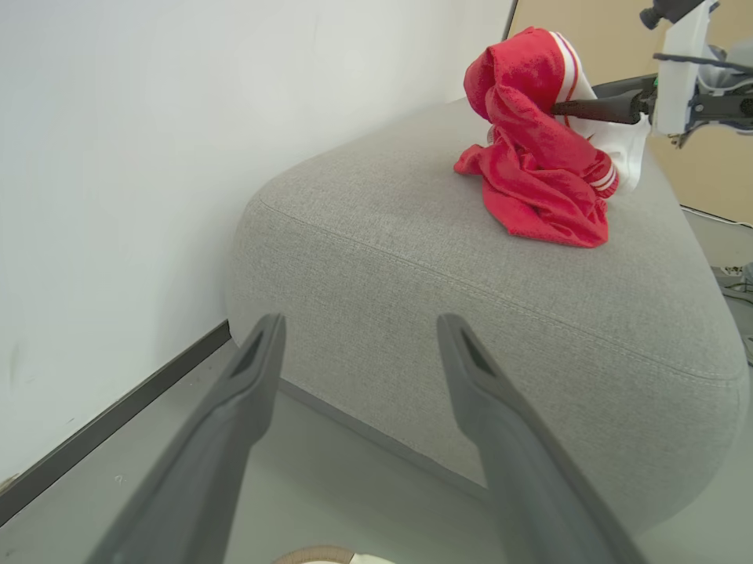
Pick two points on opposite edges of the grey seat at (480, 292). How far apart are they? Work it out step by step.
Physical size ≈ 49.5 cm
Edge pixels: (241, 217), (749, 377)
Size in pixels = sqrt((749 - 241)^2 + (377 - 217)^2) = 533 px
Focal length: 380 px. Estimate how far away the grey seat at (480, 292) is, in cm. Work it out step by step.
Distance = focal length * physical size / size in pixels = 380 * 49.5 / 533 = 35.3 cm
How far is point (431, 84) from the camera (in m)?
1.022
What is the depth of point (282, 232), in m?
0.401
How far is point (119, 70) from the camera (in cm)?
33.9
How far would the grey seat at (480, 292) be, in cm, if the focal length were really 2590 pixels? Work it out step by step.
Distance = focal length * physical size / size in pixels = 2590 * 49.5 / 533 = 240.5 cm
